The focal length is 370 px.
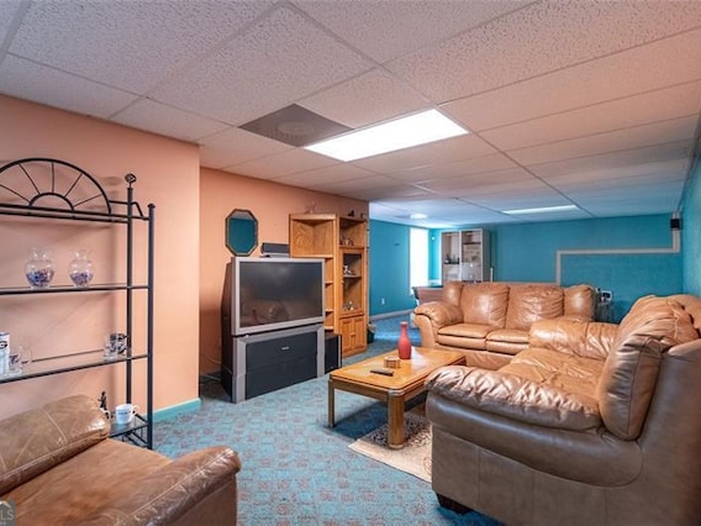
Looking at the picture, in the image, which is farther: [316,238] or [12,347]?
[316,238]

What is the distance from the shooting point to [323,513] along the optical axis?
70.1 inches

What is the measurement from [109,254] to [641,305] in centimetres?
359

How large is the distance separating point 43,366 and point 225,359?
1.55 metres

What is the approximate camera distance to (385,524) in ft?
5.61

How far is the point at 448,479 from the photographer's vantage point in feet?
5.74

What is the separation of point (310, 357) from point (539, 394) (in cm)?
265

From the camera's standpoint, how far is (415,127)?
2.75 meters

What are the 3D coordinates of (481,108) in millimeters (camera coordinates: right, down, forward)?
(811, -961, 2362)

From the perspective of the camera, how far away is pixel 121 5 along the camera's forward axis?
1.37 meters

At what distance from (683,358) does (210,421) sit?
9.11 ft

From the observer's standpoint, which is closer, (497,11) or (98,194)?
(497,11)

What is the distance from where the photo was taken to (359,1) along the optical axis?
4.53 feet

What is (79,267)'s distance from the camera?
2161 millimetres

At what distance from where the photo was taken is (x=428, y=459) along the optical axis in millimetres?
2273

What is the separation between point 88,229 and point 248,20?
1821mm

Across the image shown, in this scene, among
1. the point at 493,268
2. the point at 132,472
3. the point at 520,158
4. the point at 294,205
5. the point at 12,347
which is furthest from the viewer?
the point at 493,268

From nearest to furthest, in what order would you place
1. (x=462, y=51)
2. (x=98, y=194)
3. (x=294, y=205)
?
(x=462, y=51)
(x=98, y=194)
(x=294, y=205)

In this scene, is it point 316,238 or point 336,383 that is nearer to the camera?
point 336,383

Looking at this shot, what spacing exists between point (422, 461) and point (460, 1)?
2.31m

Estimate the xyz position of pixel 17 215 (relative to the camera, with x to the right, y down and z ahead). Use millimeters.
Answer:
(-1948, -278, 2097)

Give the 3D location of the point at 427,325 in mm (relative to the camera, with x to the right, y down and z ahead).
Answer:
(891, 727, 4403)

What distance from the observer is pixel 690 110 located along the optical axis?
2.44m
